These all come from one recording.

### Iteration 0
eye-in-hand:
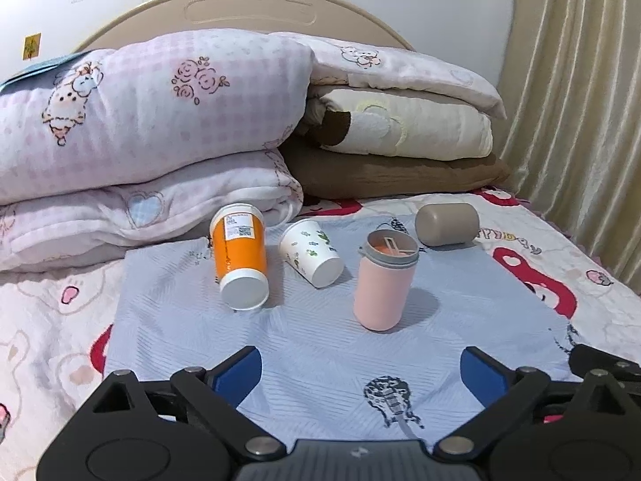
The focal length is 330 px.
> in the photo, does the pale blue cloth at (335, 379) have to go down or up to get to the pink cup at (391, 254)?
up
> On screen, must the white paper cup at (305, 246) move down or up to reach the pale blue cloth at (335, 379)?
down

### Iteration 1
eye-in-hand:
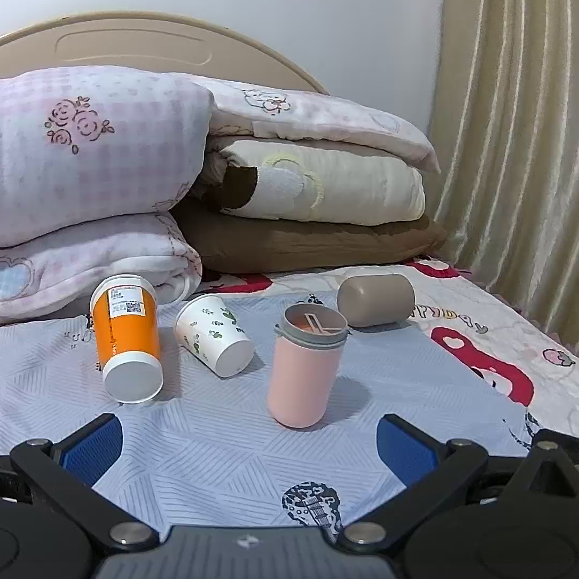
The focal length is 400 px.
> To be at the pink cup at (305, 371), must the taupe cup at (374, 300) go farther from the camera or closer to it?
closer
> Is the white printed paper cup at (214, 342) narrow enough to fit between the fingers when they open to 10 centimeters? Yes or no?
yes
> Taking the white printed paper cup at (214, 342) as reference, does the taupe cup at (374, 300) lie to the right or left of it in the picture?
right
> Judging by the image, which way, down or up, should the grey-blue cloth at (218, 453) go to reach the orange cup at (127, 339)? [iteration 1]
up
